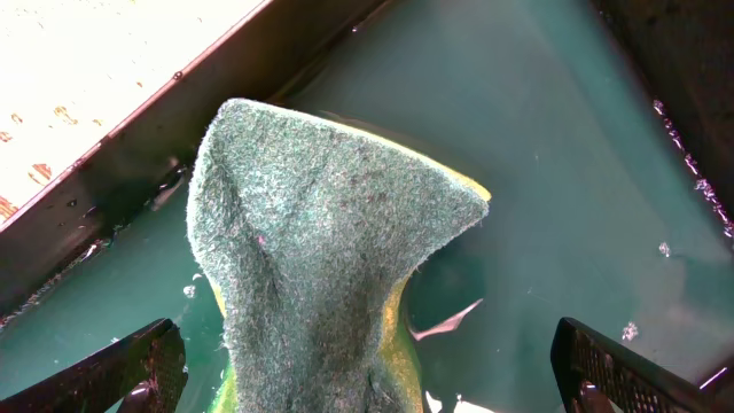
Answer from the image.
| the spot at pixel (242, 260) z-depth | 0.078 m |
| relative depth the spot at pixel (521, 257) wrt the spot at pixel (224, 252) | 0.046 m |
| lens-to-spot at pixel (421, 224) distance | 0.080 m |
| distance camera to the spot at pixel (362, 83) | 0.110 m |
